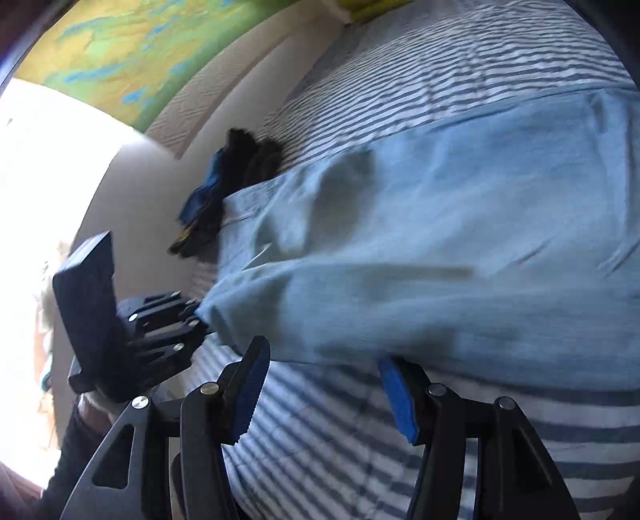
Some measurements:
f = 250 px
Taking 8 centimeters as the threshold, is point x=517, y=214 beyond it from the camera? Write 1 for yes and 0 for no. 1
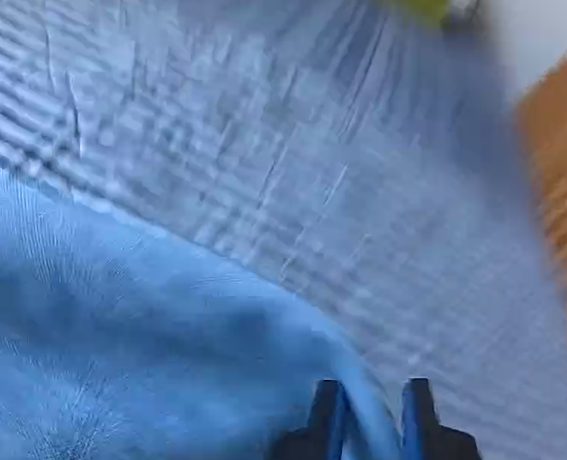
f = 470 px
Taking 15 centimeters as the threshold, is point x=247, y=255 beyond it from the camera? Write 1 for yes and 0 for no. 1
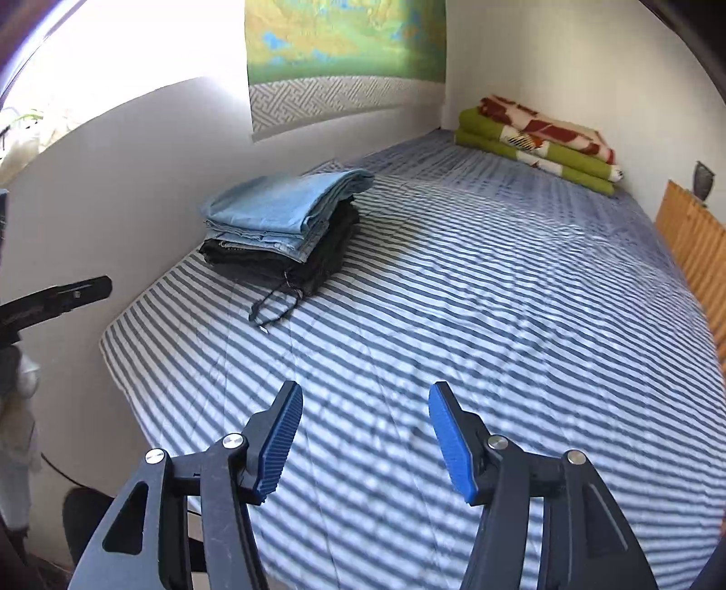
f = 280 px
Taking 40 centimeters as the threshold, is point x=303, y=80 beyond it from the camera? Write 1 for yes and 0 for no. 1
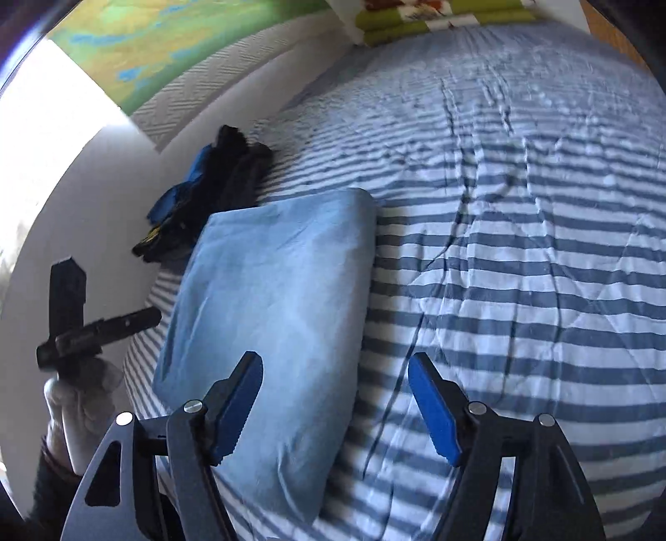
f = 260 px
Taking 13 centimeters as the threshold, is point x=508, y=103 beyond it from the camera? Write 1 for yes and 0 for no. 1
